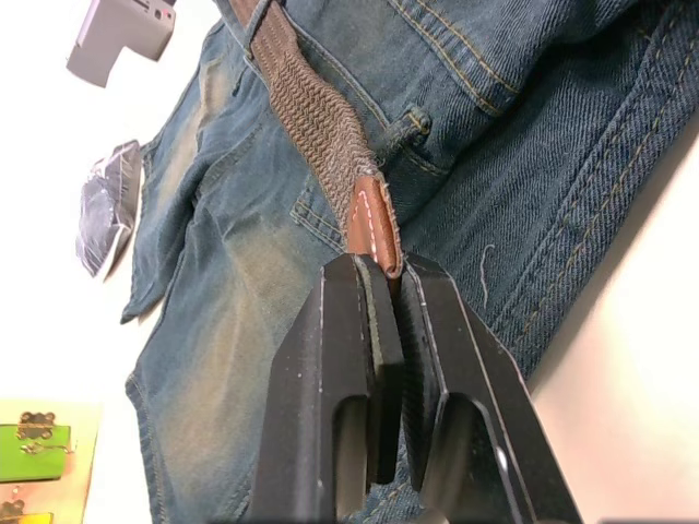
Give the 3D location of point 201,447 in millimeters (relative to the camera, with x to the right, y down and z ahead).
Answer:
(-85, 109, 253)

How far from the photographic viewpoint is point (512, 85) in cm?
12.8

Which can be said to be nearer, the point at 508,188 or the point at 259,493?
the point at 259,493

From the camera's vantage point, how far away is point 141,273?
43.4 cm

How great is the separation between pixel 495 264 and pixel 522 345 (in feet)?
0.08

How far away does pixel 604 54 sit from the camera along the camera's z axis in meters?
0.12

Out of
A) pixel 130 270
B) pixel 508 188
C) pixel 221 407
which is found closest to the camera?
pixel 508 188

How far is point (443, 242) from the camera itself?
0.15 metres

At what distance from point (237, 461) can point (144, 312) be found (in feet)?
0.78

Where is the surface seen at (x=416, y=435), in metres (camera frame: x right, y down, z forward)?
(0.011, 0.027, 0.067)

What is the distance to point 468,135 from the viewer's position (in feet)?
0.46

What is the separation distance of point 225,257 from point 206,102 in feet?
0.66

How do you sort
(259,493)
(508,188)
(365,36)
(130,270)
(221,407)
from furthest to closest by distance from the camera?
(130,270) → (221,407) → (365,36) → (508,188) → (259,493)

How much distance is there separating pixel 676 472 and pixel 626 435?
0.037 ft

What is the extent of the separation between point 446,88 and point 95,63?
79.7 cm

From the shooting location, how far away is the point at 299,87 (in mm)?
167

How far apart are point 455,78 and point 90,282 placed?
2.037 feet

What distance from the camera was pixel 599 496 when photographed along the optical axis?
10.4 cm

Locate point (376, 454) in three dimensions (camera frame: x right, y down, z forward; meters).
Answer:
(0.005, 0.030, 0.067)

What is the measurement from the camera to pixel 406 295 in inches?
3.03

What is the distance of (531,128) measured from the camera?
0.14m

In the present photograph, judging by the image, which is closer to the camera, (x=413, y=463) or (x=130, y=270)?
(x=413, y=463)

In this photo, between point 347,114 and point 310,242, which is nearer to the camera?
point 347,114
